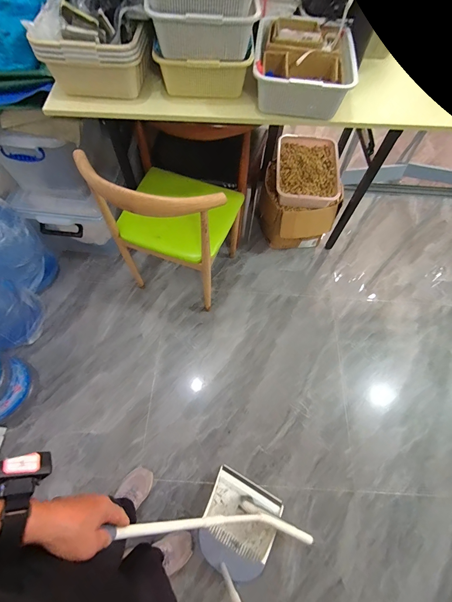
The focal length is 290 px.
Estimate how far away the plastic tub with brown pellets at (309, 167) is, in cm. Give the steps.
Opposite edges: (309, 136), (309, 209)
Physical span ≈ 33.0 cm
Span in the image = 209 - 136 = 73 px
Distance = focal length × physical span / span in the image = 290 × 33.0 / 73 = 131.1 cm
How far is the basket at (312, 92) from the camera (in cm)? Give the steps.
Opposite edges: (252, 69), (357, 68)
Physical span ≈ 30.4 cm
Span in the image = √((357 - 252)² + (69 - 68)²) = 105 px
Distance = focal length × physical span / span in the image = 290 × 30.4 / 105 = 84.0 cm
